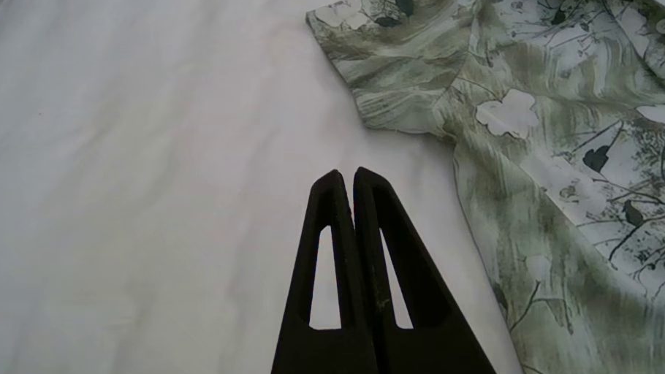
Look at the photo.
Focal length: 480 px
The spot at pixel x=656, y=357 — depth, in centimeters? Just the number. 28.2
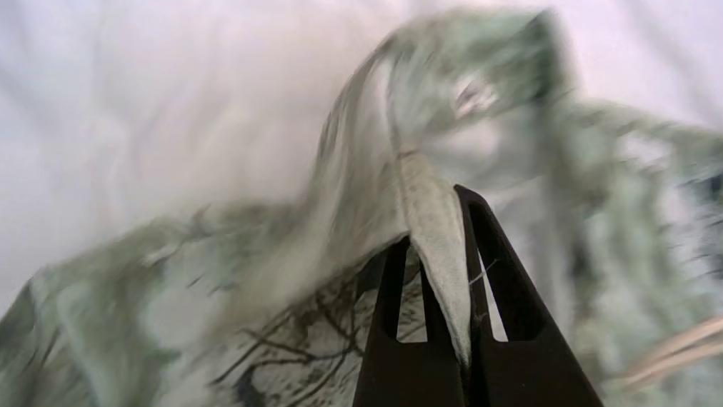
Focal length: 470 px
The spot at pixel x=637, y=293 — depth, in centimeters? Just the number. 28.5
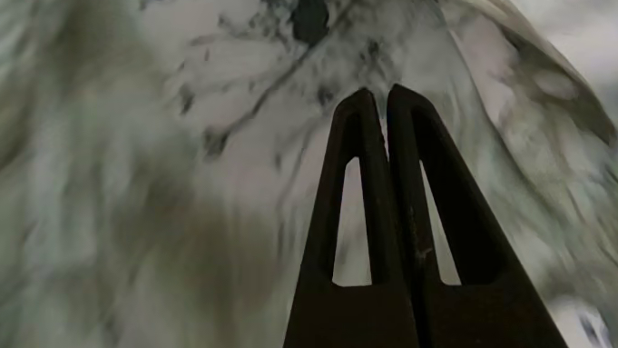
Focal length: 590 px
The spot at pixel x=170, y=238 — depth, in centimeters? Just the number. 17.7
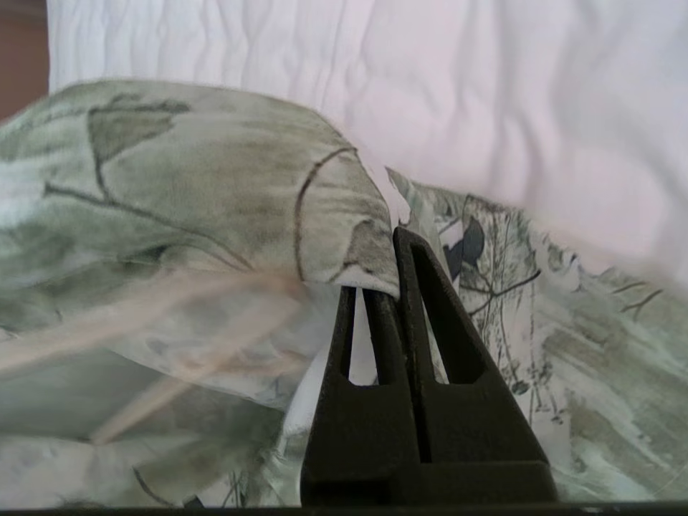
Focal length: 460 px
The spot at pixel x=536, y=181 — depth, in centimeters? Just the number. 20.0
